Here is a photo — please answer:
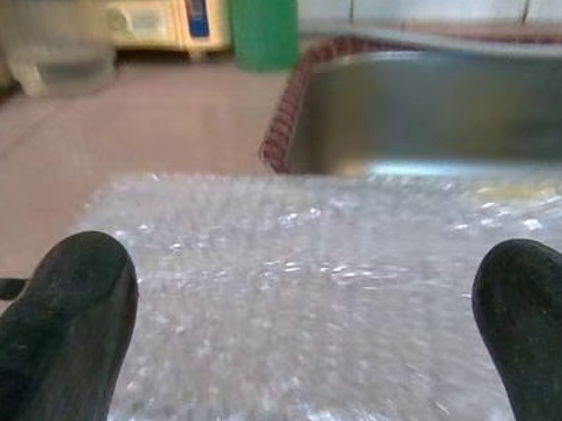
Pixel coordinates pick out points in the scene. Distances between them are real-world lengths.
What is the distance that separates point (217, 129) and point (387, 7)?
332 millimetres

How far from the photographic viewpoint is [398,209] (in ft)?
0.865

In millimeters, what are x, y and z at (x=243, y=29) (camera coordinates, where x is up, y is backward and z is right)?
(157, -486, -33)

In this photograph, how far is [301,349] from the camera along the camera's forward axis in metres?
0.196

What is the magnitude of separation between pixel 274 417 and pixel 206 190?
5.80 inches

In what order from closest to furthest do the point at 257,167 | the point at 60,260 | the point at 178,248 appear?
the point at 60,260 → the point at 178,248 → the point at 257,167

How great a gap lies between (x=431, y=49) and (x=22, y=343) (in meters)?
0.563

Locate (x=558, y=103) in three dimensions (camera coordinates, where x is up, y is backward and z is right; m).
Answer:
(0.109, -0.570, 0.284)

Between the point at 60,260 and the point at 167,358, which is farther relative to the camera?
the point at 167,358

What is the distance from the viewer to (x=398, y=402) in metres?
0.174

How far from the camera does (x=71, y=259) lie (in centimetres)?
9.0

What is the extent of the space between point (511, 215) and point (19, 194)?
282mm

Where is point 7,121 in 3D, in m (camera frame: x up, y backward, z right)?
(0.071, -0.439, -0.220)

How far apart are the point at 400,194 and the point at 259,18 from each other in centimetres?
26.7

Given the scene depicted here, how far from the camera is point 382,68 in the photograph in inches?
22.70

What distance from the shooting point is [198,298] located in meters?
0.222

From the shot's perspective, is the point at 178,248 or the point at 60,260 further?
the point at 178,248

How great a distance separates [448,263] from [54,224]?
0.697 feet

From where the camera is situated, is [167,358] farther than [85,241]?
Yes

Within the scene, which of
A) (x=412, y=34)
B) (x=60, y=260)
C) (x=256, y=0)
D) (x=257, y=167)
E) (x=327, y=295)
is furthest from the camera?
(x=412, y=34)

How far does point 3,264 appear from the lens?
275 millimetres

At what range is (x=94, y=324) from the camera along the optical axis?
0.256 feet

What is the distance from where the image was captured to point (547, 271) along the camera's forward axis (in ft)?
0.285
